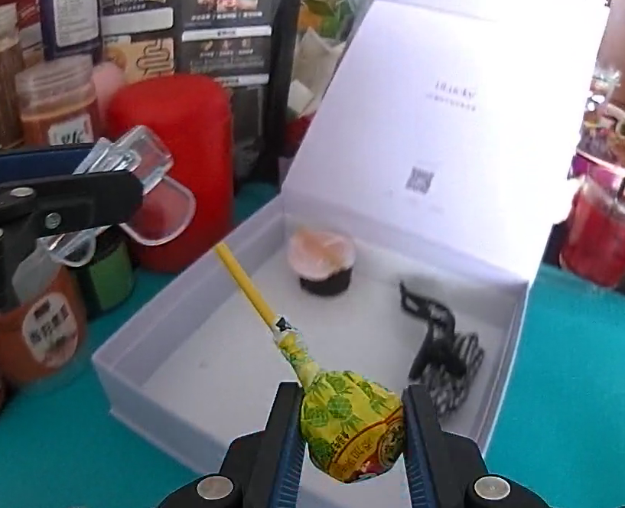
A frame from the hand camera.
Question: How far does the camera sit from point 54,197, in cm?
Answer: Somewhere near 12.5 centimeters.

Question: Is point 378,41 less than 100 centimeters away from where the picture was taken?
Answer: yep

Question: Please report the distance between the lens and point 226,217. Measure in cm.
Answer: Its depth is about 40.6 centimeters.

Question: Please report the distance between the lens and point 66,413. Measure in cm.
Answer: It's about 28.3 centimeters away.

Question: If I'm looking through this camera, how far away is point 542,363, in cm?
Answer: Around 33.4 centimeters.

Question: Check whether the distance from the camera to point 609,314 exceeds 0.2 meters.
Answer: yep

